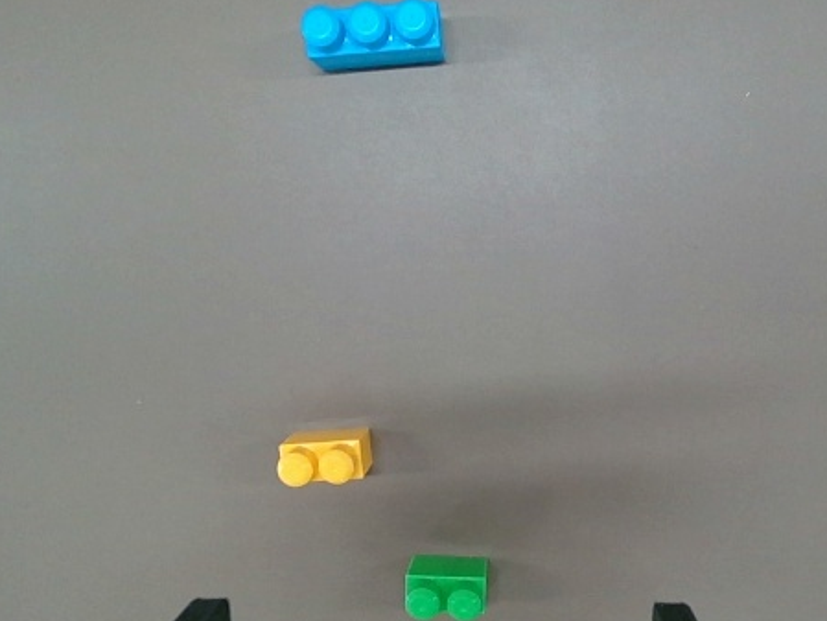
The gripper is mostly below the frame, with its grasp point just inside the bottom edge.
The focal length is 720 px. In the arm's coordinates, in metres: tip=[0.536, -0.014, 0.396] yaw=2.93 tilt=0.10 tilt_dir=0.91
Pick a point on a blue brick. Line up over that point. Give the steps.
Blue brick: at (372, 32)
Going straight down, the gripper lands at: (499, 337)
Offset right in the picture ≈ -0.081 m
Offset up in the picture ≈ 0.220 m
Picture right, in the arm's axes = (cos(yaw), sin(yaw)) = (cos(2.93), sin(2.93)) = (-0.978, 0.210)
Picture up, in the arm's axes = (-sin(yaw), cos(yaw)) = (-0.210, -0.978)
Move = offset right × picture right + offset up × picture up = -0.081 × (-0.978, 0.210) + 0.220 × (-0.210, -0.978) = (0.033, -0.232) m
Goal = tip + move = (0.536, -0.014) + (0.033, -0.232) = (0.569, -0.246) m
Distance to move = √(0.033² + (-0.232)²) = 0.234 m
Lined up to begin with (within 0.02 m)? 0.234 ≥ 0.02, so no
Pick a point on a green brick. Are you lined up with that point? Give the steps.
Green brick: at (448, 588)
Going straight down, the gripper lands at: (499, 337)
Offset right in the picture ≈ -0.041 m
Offset up in the picture ≈ -0.188 m
Picture right, in the arm's axes = (cos(yaw), sin(yaw)) = (cos(2.93), sin(2.93)) = (-0.978, 0.210)
Picture up, in the arm's axes = (-sin(yaw), cos(yaw)) = (-0.210, -0.978)
Move = offset right × picture right + offset up × picture up = -0.041 × (-0.978, 0.210) + (-0.188) × (-0.210, -0.978) = (0.080, 0.175) m
Goal = tip + move = (0.536, -0.014) + (0.080, 0.175) = (0.616, 0.161) m
Distance to move = √(0.080² + 0.175²) = 0.192 m
Lined up (within 0.02 m)? 0.192 ≥ 0.02, so no
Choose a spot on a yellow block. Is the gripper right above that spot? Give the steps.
Yellow block: at (325, 457)
Going straight down, the gripper lands at: (499, 337)
Offset right in the picture ≈ -0.128 m
Offset up in the picture ≈ -0.079 m
Picture right, in the arm's axes = (cos(yaw), sin(yaw)) = (cos(2.93), sin(2.93)) = (-0.978, 0.210)
Picture up, in the arm's axes = (-sin(yaw), cos(yaw)) = (-0.210, -0.978)
Move = offset right × picture right + offset up × picture up = -0.128 × (-0.978, 0.210) + (-0.079) × (-0.210, -0.978) = (0.142, 0.050) m
Goal = tip + move = (0.536, -0.014) + (0.142, 0.050) = (0.678, 0.036) m
Distance to move = √(0.142² + 0.050²) = 0.151 m
Lined up (within 0.02 m)? 0.151 ≥ 0.02, so no
